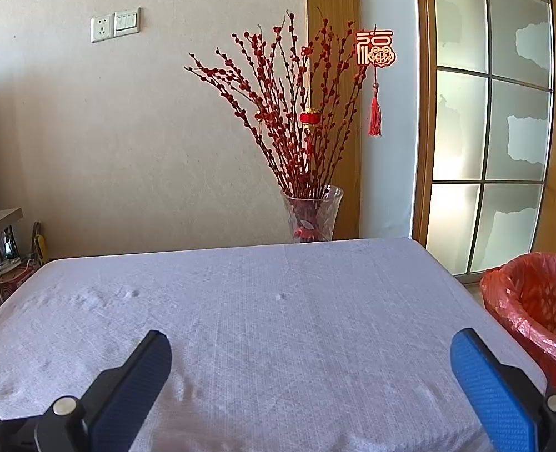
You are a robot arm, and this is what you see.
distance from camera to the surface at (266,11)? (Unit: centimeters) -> 88.8
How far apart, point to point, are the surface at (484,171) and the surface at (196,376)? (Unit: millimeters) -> 1593
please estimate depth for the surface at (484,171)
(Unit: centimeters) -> 140.8
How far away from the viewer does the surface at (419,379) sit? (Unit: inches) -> 10.7
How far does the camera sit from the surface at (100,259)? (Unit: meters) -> 0.564
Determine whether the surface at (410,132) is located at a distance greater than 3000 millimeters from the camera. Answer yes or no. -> No
